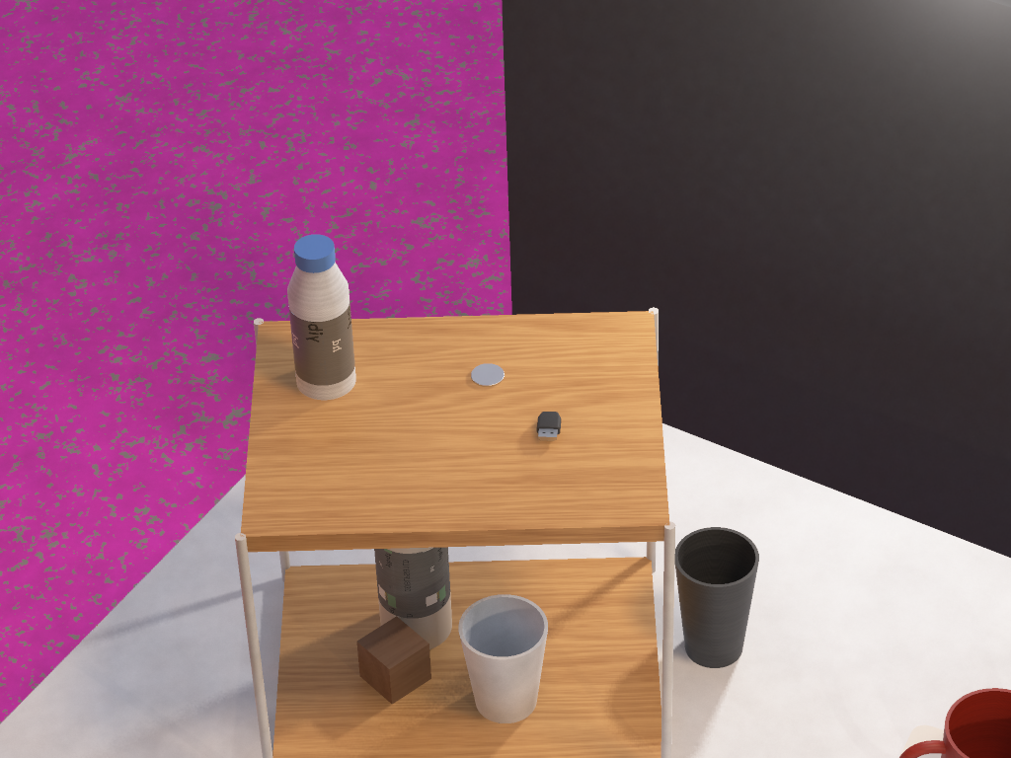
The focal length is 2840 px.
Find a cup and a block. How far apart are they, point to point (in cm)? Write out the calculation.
Cup: pixel (504, 654), depth ≈ 231.5 cm
Block: pixel (394, 659), depth ≈ 229.4 cm
Offset in the image plane ≈ 8.8 cm
Depth offset = 231.5 - 229.4 = 2.1 cm
Distance = √(offset in the image plane² + depth offset²) = √(8.8² + 2.1²) = 9.0 cm
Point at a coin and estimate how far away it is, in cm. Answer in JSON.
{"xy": [487, 375], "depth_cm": 219.6}
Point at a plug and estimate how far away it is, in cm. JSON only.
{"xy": [548, 425], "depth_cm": 214.1}
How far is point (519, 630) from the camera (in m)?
2.296
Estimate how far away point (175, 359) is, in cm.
368.8
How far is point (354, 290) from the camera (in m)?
3.784
